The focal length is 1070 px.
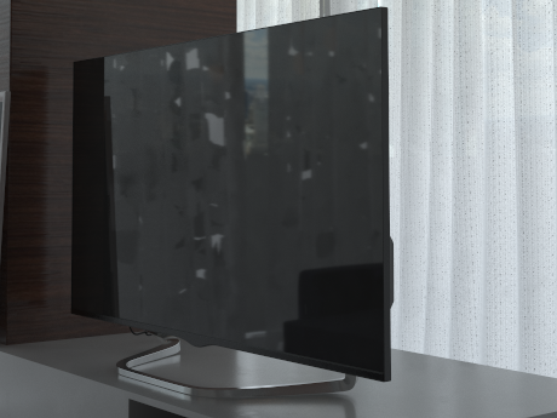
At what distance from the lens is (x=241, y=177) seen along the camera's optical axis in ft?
7.75

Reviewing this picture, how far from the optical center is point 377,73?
202 cm

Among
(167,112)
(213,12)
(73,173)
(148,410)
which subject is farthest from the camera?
(213,12)

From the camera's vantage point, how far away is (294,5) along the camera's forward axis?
4246mm

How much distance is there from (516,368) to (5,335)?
1635 millimetres

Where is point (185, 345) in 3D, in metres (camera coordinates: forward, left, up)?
(2.98, 0.26, -0.37)

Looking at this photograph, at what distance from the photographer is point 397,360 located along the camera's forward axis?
277 centimetres

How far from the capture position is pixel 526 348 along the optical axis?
3.43 metres

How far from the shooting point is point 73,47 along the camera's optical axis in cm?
307

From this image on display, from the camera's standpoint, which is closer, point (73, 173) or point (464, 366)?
point (464, 366)

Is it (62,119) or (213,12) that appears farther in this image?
(213,12)

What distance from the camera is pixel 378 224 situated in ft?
6.67

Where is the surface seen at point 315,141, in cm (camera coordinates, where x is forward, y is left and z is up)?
(217, -7, 14)

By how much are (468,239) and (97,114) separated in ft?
4.62

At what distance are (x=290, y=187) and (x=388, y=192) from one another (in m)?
0.28

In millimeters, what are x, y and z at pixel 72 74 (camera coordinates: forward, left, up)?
(3068, 600, 390)

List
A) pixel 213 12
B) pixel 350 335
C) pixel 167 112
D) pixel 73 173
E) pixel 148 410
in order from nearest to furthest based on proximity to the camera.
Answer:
pixel 350 335, pixel 148 410, pixel 167 112, pixel 73 173, pixel 213 12

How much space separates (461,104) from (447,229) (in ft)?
1.46

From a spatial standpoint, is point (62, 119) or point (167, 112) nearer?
point (167, 112)

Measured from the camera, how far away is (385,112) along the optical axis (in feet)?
6.62

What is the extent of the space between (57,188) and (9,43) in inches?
17.2

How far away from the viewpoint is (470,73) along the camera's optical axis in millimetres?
3602

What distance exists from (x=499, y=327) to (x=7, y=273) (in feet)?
5.23
